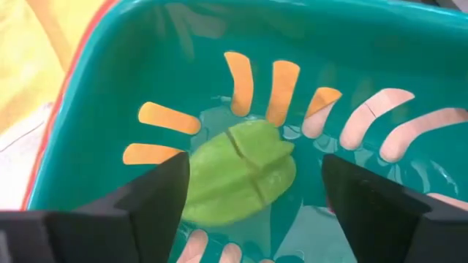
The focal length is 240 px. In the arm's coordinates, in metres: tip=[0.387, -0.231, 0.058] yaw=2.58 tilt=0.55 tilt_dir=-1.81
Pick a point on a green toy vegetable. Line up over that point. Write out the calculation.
Green toy vegetable: pixel (241, 172)
Going straight down, the gripper lands at: (262, 171)
Gap right in the image ~ -0.013 m
Gap up in the image ~ -0.001 m
Image right, in the arm's axes = (cos(yaw), sin(yaw)) = (cos(2.58), sin(2.58)) = (-0.846, 0.533)
Image up, in the arm's axes = (-sin(yaw), cos(yaw)) = (-0.533, -0.846)
Move = gap right * image right + gap up * image up = -0.013 * (-0.846, 0.533) + (-0.001) * (-0.533, -0.846) = (0.012, -0.006) m
Target = tip + move = (0.387, -0.231) + (0.012, -0.006) = (0.399, -0.237) m
Length of the move = sqrt(0.012**2 + (-0.006)**2) = 0.013 m
Lined up before moving (within 0.02 m)? 0.013 < 0.02, so yes
